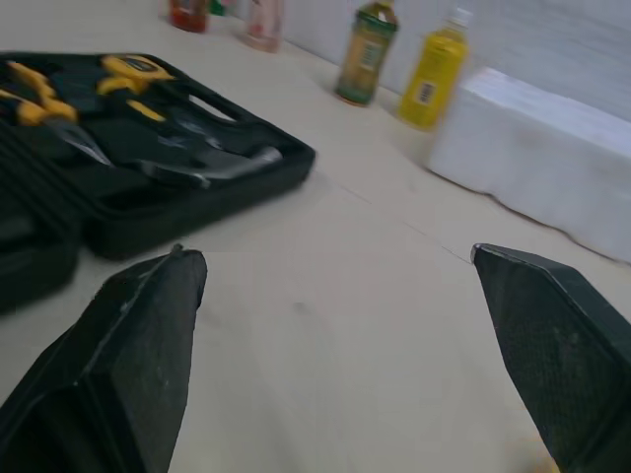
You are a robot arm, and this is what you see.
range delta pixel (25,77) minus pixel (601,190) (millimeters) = -74
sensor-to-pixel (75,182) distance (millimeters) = 207
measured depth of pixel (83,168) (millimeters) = 220
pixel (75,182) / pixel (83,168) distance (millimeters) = 16
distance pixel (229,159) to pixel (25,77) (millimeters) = 172
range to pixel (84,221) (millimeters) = 188
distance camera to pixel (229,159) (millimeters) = 272
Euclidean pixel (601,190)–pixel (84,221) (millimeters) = 423
